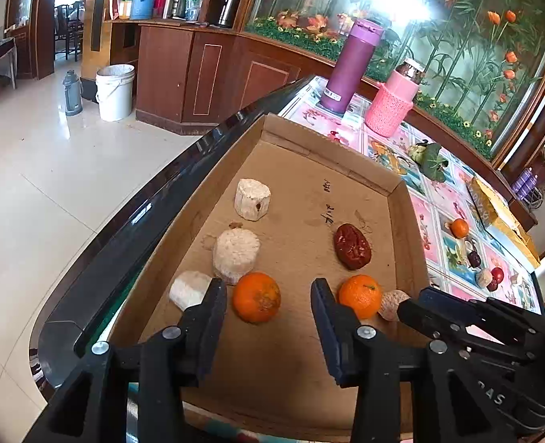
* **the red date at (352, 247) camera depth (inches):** 8.0
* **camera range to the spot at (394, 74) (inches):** 15.7
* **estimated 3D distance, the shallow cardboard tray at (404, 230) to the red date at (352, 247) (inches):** 3.9
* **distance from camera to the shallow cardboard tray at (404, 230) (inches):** 10.0
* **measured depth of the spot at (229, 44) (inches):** 45.0
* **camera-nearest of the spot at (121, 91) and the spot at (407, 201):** spot at (407, 201)
